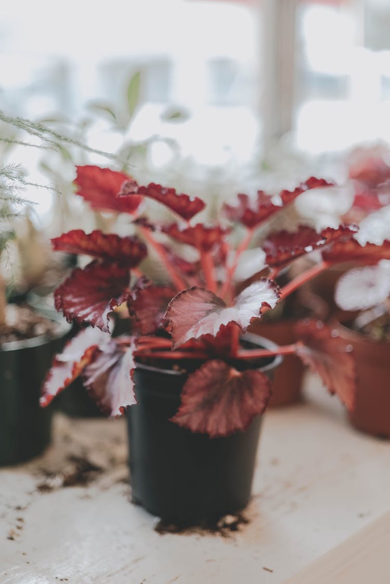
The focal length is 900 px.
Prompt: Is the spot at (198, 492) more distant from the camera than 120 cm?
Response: nope

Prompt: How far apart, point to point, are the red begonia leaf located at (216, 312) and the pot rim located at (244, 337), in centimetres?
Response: about 12.9 cm

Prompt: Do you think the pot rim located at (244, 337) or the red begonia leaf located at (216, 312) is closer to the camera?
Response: the red begonia leaf

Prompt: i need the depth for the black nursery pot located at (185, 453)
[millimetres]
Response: about 585 mm

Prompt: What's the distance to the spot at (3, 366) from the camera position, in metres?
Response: about 0.647 m

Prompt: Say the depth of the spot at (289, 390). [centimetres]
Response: about 79.6 cm

